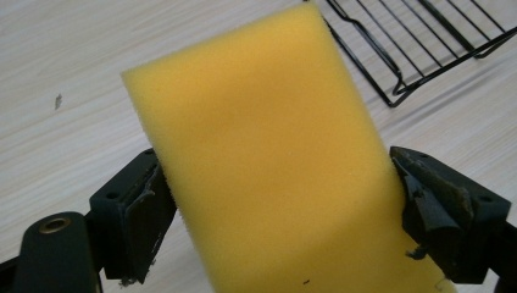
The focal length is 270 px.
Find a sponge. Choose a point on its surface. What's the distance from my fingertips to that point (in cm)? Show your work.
Where the fingertips would meet: pixel (281, 164), depth ~ 11.4 cm
Sponge: pixel (282, 180), depth ~ 7.8 cm
Ahead = object depth - fingertip depth = 7.8 - 11.4 = -3.6 cm
Right of the fingertips ~ -0.3 cm
Down from the fingertips ~ 0.2 cm
Distance = sqrt(ahead**2 + right**2 + down**2) = sqrt((-3.6)**2 + (-0.3)**2 + 0.2**2) = 3.6 cm
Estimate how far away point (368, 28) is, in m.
0.269
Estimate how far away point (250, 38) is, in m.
0.080
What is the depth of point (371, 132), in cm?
8.5
